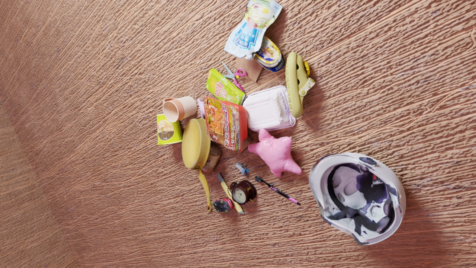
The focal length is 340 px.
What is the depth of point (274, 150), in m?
1.07
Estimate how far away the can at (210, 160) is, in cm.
133.0
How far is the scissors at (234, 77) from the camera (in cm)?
116.2
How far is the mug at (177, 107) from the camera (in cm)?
131.3
